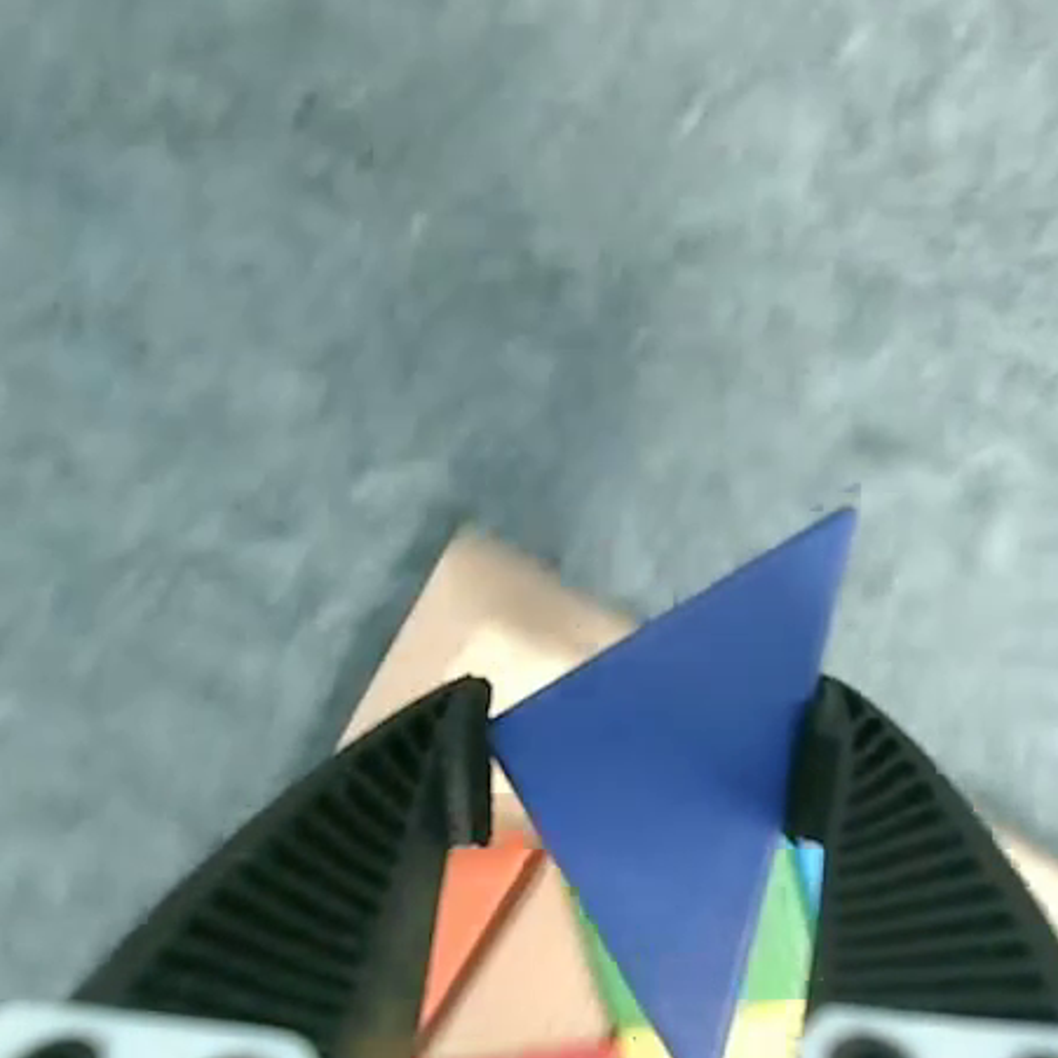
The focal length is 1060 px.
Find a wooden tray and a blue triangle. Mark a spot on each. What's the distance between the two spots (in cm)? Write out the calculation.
Wooden tray: pixel (479, 615), depth ≈ 16.4 cm
Blue triangle: pixel (683, 761), depth ≈ 11.5 cm
Gap in the image plane ≈ 2.9 cm
Depth gap = 16.4 - 11.5 = 4.9 cm
Distance = sqrt(gap in the image plane^2 + depth gap^2) = sqrt(2.9^2 + 4.9^2) = 5.7 cm
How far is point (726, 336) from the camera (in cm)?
16.2
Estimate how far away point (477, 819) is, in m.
0.11
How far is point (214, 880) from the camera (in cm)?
8.7
